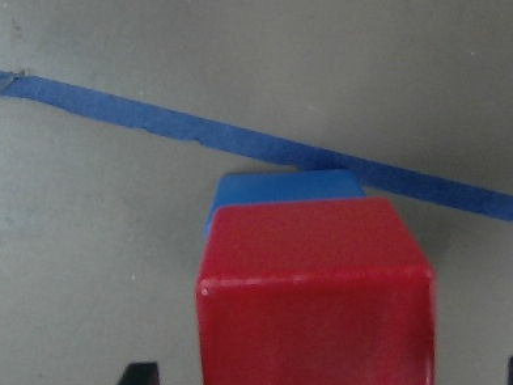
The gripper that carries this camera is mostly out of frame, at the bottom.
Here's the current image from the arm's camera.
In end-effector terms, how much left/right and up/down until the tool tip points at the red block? Left 0.2 inches and up 1.4 inches
